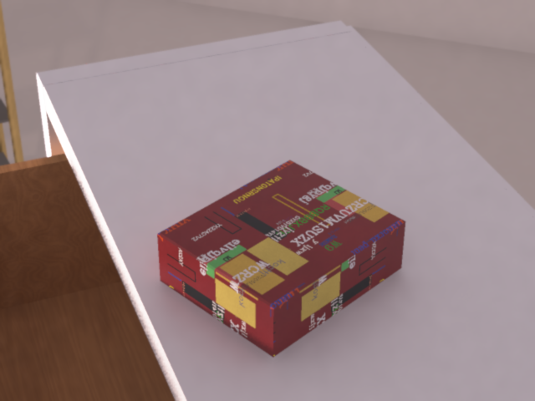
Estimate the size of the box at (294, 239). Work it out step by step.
Real size ≈ 8.9 cm
Edge pixels: (199, 306), (357, 196)
Size in the image = √((357 - 199)² + (306 - 196)²) = 193 px
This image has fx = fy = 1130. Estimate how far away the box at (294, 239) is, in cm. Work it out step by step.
Distance = focal length · real size / size in the image = 1130 · 8.9 / 193 = 52.1 cm
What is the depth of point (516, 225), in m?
0.552
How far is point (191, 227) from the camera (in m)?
0.502
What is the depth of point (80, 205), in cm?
69.7
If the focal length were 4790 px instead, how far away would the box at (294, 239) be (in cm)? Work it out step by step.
Distance = focal length · real size / size in the image = 4790 · 8.9 / 193 = 220.9 cm
